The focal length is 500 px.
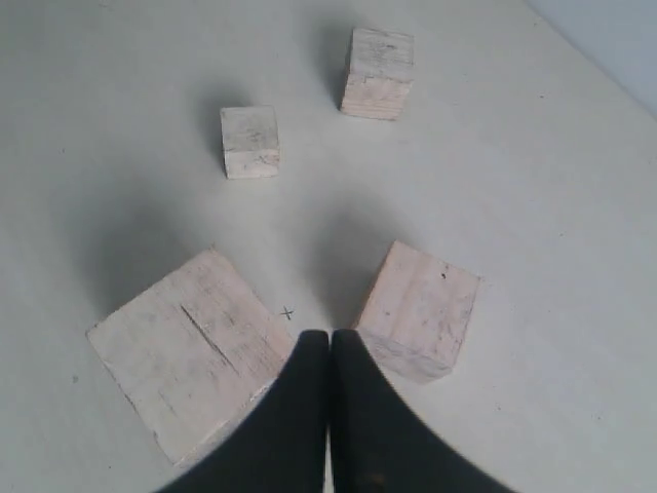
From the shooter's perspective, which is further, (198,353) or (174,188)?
(174,188)

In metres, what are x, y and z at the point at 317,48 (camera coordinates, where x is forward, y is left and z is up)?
(0.455, 0.009, 0.160)

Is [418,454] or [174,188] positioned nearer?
[418,454]

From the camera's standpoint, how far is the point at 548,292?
38.2 cm

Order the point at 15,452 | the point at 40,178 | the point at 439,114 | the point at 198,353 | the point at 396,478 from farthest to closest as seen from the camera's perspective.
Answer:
1. the point at 439,114
2. the point at 40,178
3. the point at 15,452
4. the point at 198,353
5. the point at 396,478

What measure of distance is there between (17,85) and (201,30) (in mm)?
155

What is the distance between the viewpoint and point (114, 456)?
30.7cm

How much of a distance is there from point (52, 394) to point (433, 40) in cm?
41.9

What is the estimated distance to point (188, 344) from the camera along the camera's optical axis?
25.0 cm

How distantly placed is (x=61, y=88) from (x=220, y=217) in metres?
0.172

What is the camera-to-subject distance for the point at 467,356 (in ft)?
1.164

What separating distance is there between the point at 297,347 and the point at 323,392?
0.044 ft

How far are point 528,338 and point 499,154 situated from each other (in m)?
0.155

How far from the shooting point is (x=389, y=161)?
41.5 centimetres

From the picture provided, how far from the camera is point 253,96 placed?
1.399 ft

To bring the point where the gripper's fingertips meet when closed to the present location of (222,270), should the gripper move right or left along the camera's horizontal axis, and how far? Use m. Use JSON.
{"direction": "left", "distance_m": 0.055}

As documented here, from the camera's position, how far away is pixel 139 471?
0.305 metres

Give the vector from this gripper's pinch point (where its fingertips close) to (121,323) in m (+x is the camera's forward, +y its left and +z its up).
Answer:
(0.132, 0.101, -0.015)

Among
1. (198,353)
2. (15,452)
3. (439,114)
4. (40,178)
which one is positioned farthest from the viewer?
(439,114)

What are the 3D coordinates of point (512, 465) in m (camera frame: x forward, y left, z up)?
(0.329, -0.119, -0.153)

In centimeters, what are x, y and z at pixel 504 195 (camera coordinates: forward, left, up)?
(41.4, -14.4, 2.6)

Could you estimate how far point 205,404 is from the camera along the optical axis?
0.788ft

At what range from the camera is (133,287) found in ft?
1.148

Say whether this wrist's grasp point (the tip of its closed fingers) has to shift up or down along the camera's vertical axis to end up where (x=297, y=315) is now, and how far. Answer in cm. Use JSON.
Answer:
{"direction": "down", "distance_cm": 3.0}

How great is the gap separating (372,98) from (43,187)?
0.256m

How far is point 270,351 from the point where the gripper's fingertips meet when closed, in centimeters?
14.0
